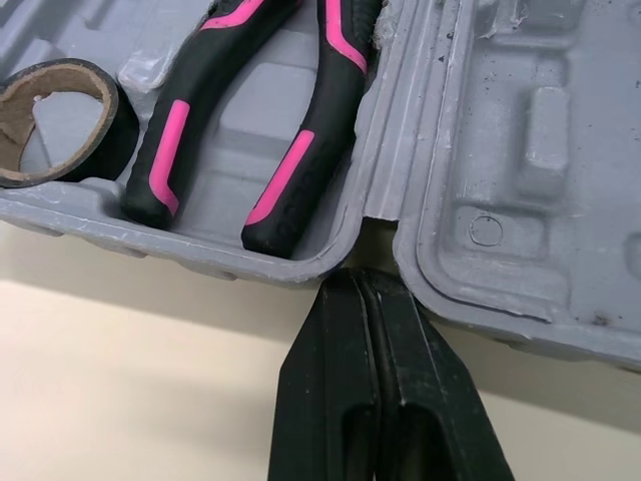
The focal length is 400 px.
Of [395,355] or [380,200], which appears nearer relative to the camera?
[395,355]

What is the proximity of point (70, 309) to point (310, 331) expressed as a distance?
0.07 meters

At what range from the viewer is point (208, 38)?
106mm

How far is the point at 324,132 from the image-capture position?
0.09 metres

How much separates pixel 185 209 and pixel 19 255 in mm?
52

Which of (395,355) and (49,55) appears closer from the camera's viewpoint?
(395,355)

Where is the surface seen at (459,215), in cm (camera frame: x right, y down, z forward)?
(3.4, -0.7, 9.6)

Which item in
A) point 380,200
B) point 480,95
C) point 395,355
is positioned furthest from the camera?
point 480,95

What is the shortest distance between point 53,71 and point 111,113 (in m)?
0.03

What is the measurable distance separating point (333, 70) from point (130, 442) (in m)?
0.10

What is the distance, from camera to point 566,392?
0.09 m

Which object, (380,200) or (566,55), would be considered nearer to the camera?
(380,200)

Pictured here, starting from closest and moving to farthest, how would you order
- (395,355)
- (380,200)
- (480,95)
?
(395,355)
(380,200)
(480,95)

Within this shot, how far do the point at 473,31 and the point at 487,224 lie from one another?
0.166ft

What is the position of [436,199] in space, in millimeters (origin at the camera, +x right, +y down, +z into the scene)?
(24, -9, 83)

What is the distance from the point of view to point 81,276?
0.11 metres

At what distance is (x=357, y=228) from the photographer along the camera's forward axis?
0.267 feet

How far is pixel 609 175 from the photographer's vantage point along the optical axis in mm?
99

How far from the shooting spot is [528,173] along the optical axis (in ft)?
0.33

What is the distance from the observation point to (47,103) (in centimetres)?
11.6

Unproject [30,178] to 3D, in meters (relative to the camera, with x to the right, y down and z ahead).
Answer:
(-0.072, -0.016, 0.097)

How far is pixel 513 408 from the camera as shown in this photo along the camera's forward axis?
86 mm

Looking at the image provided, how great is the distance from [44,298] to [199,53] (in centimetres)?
7.9
